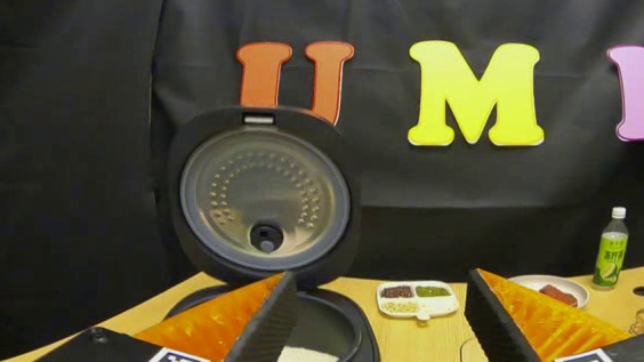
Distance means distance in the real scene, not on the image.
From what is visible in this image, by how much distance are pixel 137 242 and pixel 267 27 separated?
73.2 centimetres

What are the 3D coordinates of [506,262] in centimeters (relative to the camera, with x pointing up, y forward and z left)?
(-24.5, 79.8, -43.7)

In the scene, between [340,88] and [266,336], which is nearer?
[266,336]

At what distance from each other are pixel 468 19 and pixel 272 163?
65.7 centimetres

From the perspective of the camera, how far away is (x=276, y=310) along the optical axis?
0.446 feet

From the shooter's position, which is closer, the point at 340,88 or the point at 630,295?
the point at 630,295

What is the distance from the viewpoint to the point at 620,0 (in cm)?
60.4

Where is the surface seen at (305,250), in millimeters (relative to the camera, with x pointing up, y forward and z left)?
(-102, 461, 23)

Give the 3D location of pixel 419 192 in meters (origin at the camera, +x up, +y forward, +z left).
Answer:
(-0.034, 0.828, -0.225)

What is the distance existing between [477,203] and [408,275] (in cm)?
26.7

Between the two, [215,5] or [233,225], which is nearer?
[233,225]

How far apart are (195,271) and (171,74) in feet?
2.090

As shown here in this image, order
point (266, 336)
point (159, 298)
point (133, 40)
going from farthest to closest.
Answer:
1. point (133, 40)
2. point (159, 298)
3. point (266, 336)

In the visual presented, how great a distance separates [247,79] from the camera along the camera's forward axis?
88.5 centimetres

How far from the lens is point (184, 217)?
17.31 inches

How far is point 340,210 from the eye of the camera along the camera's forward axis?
0.447m

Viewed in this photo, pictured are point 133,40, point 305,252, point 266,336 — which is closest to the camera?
point 266,336

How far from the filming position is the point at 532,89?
0.733m

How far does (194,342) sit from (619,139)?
96.3 centimetres

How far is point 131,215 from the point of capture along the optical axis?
87.0cm

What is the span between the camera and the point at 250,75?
882mm

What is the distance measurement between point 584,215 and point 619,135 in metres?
0.246

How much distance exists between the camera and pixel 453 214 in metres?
0.824
